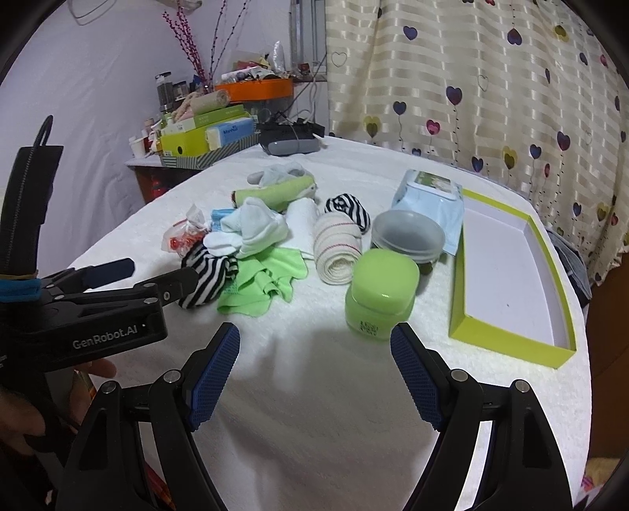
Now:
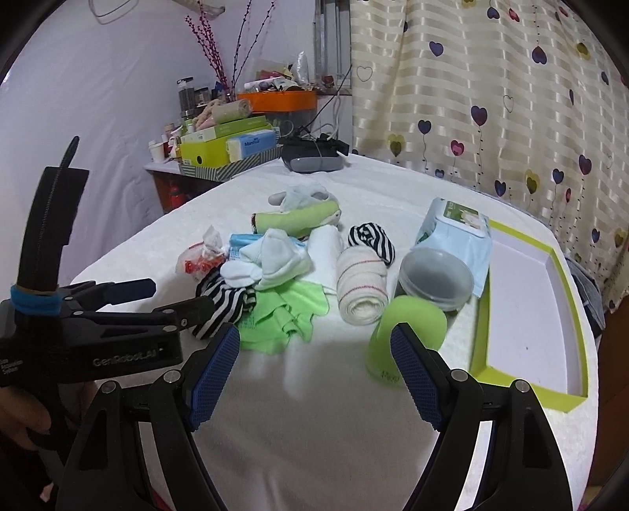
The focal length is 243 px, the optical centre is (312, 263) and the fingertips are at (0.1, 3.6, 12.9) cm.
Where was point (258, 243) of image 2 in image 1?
[237, 211]
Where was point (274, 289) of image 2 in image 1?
[254, 256]
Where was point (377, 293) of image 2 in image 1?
[352, 250]
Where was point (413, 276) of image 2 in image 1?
[386, 234]
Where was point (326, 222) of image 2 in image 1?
[302, 195]
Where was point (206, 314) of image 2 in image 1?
[189, 285]
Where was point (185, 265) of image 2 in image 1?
[170, 242]
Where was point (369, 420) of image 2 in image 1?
[352, 373]
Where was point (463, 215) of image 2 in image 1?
[434, 181]
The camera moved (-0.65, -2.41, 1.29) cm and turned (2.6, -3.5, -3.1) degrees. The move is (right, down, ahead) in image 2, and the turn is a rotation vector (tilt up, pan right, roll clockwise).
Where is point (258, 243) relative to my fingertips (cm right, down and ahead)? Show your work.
Match in image 1: (237, 211)
Lens distortion: too large to triangulate
Depth by eye ≈ 20.9 cm
Right of the camera ≈ -4.8 cm
Down from the camera ≈ -1.8 cm
From the fingertips = (right, down, depth) - fingertips = (-4.8, -1.8, 20.9) - (0.1, 3.6, 12.9) = (-4.9, -5.4, 8.0) cm
Between the fingers? no
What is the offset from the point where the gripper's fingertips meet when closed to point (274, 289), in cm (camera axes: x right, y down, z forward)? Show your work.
Match in image 1: (254, 256)
Lens distortion: small
Corrected for the turn = (254, 256) rotated by (-2.6, 3.5, 3.1) degrees = (270, 264)
Shift in y = 264 - 289 = -25 px
Pixels from centre = 264 - 263 = 1 px
Depth = (focal length × move down - pixels from centre × move ahead) / shift = (243 × (-2.41) - 1 × 1.29) / (-25) = (-585.63 - 1.29) / (-25) = -586.92 / (-25) = 23.5 cm
Right of the camera = (x - centre x) × depth / focal length = (274 - 312) × 23.5 / 243 = -3.7 cm
Down from the camera = (y - centre y) × depth / focal length = (289 - 263) × 23.5 / 243 = 2.5 cm
From the fingertips = (right, down, depth) - fingertips = (-3.7, 2.5, 23.5) - (0.1, 3.6, 12.9) = (-3.8, -1.1, 10.6) cm
Between the fingers? no
